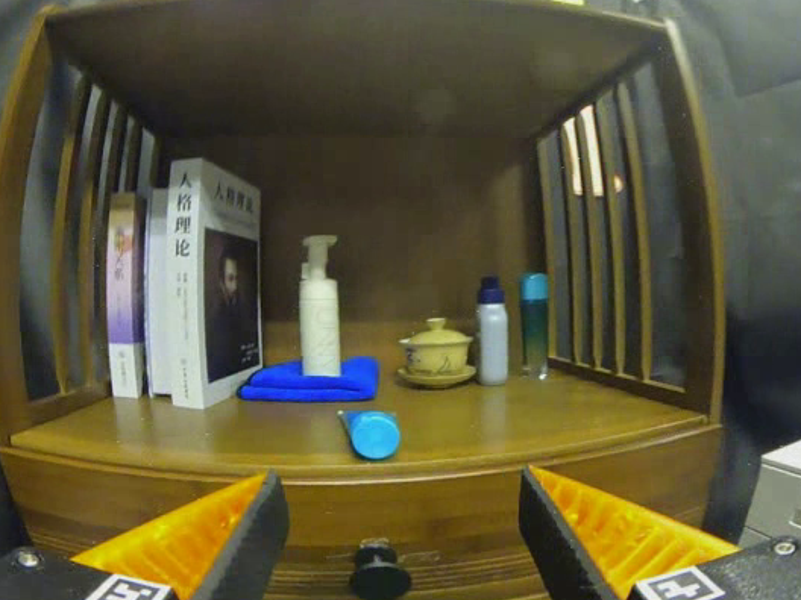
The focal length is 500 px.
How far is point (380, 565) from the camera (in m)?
0.226
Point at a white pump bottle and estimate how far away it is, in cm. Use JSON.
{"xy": [319, 290], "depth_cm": 53.6}
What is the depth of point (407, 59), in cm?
45.2
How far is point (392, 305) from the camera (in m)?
0.654
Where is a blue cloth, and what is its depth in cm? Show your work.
Position in the image: (279, 385)
Opposite edges: (251, 378), (378, 378)
Apparent size = 378 - 251 = 127 px
Actual size ≈ 13.0 cm
Distance = focal length × actual size / apparent size = 500 × 13.0 / 127 = 51.2 cm
